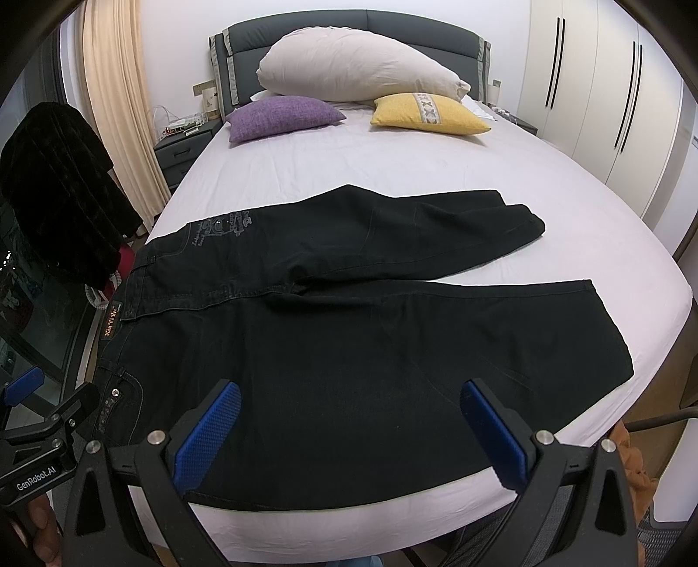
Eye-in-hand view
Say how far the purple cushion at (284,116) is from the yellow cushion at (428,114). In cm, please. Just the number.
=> 39.9
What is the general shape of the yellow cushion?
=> The yellow cushion is roughly rectangular.
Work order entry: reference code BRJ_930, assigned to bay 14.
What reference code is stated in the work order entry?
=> BRJ_930
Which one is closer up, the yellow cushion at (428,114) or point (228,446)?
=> point (228,446)
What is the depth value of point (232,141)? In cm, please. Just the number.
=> 60.2
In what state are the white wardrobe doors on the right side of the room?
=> They are shut.
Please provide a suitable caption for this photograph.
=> A robotic gripper is positioned before a garment laid out in a bedroom.
